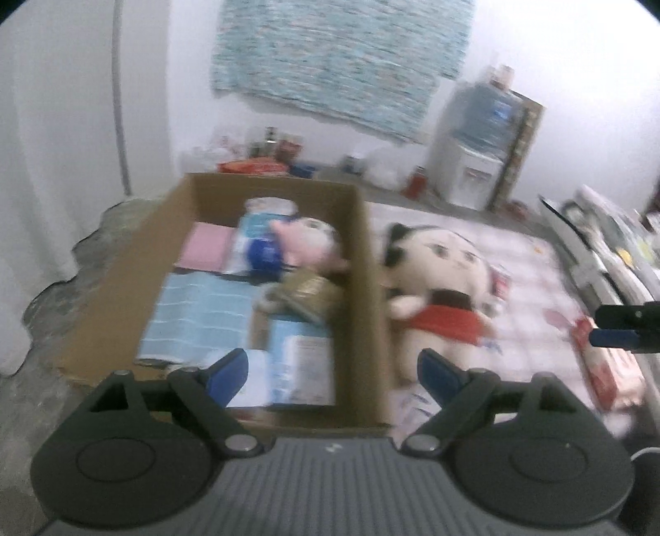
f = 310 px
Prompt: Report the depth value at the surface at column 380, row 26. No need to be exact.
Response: approx. 121 centimeters

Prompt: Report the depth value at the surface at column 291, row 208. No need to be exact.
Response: approx. 47 centimeters

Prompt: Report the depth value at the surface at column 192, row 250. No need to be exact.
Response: approx. 42 centimeters

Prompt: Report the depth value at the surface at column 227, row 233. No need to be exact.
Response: approx. 45 centimeters

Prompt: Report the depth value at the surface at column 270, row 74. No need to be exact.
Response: approx. 143 centimeters

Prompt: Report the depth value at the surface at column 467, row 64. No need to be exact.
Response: approx. 126 centimeters

